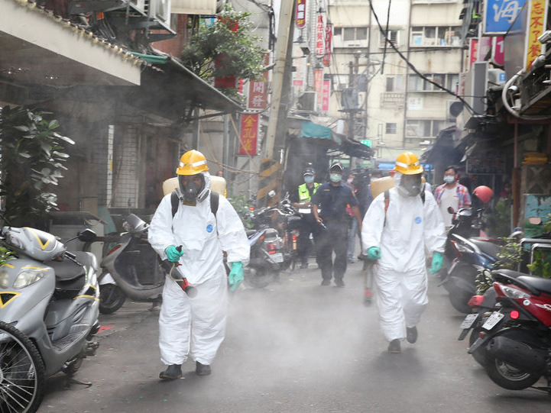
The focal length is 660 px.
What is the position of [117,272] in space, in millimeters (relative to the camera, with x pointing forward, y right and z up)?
(8078, -1950, -810)

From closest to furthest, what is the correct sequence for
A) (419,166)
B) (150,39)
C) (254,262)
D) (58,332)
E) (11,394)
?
(11,394) → (58,332) → (419,166) → (254,262) → (150,39)

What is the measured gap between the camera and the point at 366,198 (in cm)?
1586

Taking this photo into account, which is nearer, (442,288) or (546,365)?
(546,365)

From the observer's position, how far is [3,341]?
399 cm

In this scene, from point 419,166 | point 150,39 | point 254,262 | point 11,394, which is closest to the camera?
point 11,394

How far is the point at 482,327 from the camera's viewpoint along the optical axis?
5297 mm

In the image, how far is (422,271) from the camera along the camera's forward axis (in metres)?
6.70

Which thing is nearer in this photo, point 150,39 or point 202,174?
point 202,174

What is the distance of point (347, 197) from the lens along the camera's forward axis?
37.1ft

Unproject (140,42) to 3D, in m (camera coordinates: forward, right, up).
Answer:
(12.72, -2.61, 3.19)

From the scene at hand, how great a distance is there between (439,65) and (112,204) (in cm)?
4083

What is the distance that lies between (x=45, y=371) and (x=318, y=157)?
2596 cm

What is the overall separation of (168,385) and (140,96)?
8056 mm

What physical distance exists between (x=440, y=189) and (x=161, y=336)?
8662mm

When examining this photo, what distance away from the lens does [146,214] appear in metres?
11.9

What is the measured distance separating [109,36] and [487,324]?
813 centimetres

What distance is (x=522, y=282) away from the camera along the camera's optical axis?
17.1 ft

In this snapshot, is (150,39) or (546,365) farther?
(150,39)

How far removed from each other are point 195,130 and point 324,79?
22.1m

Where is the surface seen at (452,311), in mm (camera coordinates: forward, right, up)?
(9016, 2428, -1440)

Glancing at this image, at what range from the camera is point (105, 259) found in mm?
8086

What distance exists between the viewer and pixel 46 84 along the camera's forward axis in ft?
29.0
